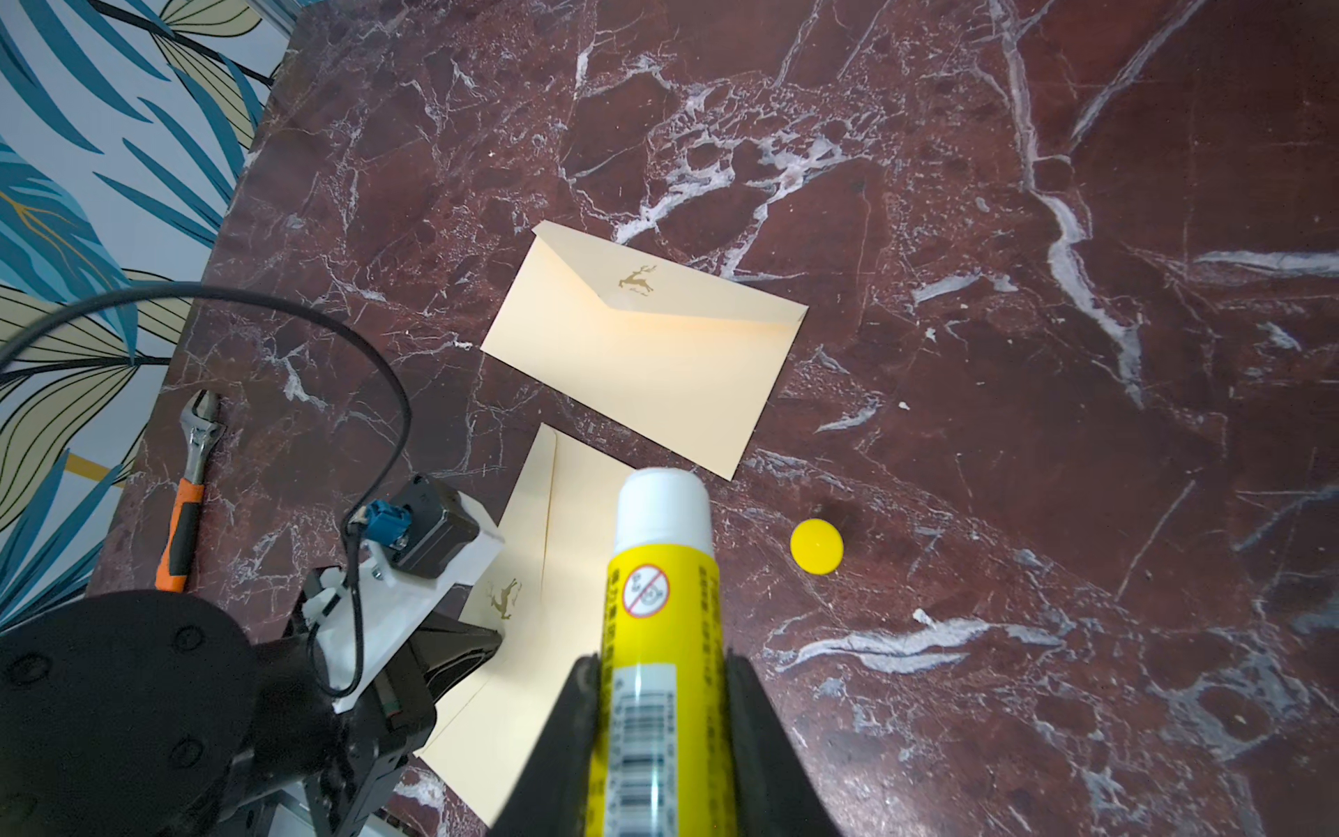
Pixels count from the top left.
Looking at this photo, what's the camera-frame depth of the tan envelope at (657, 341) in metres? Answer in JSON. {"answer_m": 0.319}
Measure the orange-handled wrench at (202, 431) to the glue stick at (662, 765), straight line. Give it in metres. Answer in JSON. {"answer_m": 0.597}
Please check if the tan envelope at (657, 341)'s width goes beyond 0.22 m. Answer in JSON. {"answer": false}
